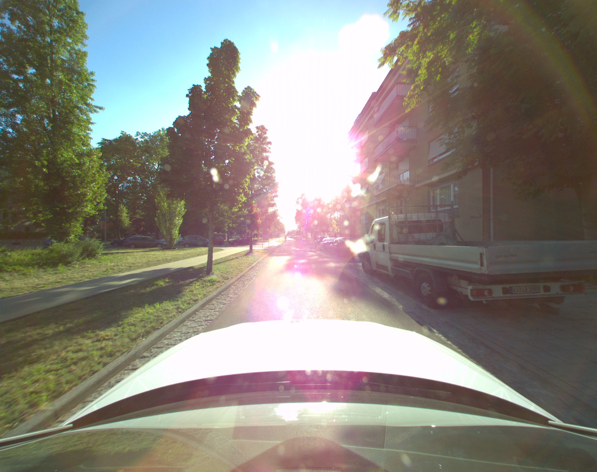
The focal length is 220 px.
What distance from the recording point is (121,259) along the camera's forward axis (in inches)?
476

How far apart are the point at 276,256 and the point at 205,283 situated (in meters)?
9.58

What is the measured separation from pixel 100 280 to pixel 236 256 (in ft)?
30.0

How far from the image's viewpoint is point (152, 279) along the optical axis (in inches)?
294

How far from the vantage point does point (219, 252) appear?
19.2 metres

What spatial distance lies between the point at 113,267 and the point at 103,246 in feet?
8.36

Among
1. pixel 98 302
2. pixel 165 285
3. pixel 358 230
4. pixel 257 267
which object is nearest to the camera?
pixel 98 302

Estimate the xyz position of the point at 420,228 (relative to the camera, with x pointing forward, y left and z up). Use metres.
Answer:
(7.07, -3.72, 0.21)

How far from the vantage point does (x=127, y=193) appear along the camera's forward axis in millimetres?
32806

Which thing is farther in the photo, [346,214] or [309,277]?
[346,214]

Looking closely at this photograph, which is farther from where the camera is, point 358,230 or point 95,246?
point 358,230

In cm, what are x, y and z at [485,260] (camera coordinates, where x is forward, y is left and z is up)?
(333, -272, -38)

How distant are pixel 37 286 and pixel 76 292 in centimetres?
215

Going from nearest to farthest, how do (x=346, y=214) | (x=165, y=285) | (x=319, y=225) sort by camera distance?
(x=165, y=285)
(x=346, y=214)
(x=319, y=225)

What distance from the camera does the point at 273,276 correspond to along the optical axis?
8.24 m

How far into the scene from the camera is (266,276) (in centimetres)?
826

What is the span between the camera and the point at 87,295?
17.9 ft

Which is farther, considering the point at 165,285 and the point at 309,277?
the point at 309,277

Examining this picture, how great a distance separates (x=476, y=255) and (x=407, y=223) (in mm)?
3359

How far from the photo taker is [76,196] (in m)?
15.9

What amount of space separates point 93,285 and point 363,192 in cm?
2254

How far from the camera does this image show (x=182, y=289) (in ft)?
20.4

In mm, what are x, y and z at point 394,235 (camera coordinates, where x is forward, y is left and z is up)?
(6833, -2800, -39)
